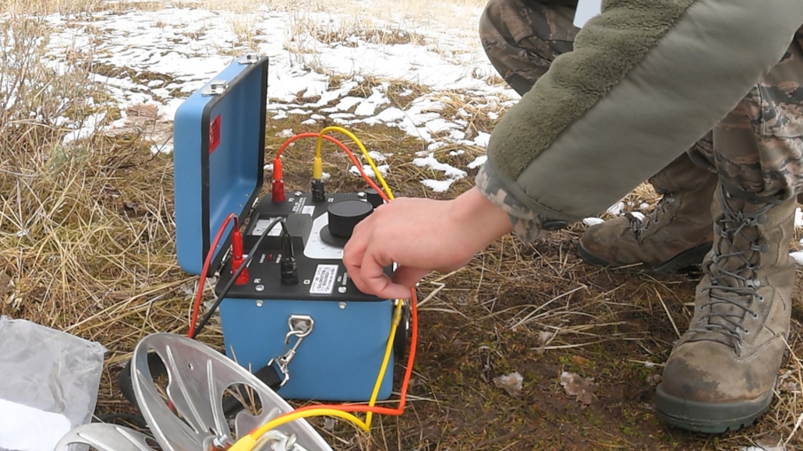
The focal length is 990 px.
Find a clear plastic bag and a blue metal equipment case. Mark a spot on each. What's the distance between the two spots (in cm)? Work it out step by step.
Clear plastic bag: at (26, 410), depth ≈ 106.7 cm
Blue metal equipment case: at (275, 248), depth ≈ 117.2 cm
Gap in the image plane ≈ 30.0 cm
Depth gap = 117.2 − 106.7 = 10.5 cm
Total distance = √(gap in the image plane² + depth gap²) = √(30.0² + 10.5²) = 31.8 cm
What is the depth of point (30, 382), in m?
1.091
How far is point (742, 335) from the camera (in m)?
1.171
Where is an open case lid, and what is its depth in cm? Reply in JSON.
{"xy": [217, 155], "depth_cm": 118.5}
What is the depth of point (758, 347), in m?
1.165
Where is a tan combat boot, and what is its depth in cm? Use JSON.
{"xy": [735, 320], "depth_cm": 119.0}
